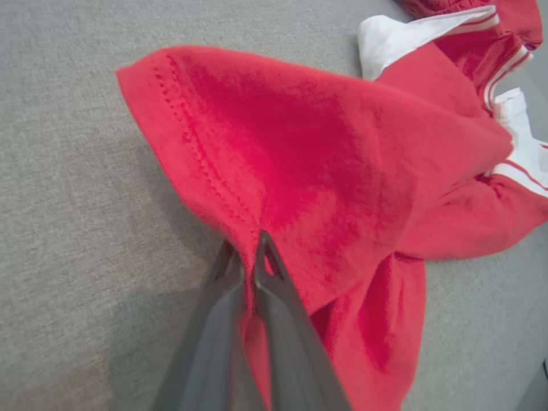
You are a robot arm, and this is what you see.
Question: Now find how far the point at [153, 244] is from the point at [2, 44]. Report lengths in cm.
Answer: about 12.6cm

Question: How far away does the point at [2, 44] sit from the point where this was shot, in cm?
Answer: about 12.1cm

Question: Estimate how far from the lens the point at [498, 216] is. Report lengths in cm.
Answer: about 18.9cm

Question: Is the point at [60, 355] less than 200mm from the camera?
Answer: yes

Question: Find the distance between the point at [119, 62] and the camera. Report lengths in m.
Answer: about 0.142m

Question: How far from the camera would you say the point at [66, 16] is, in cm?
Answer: about 14.1cm

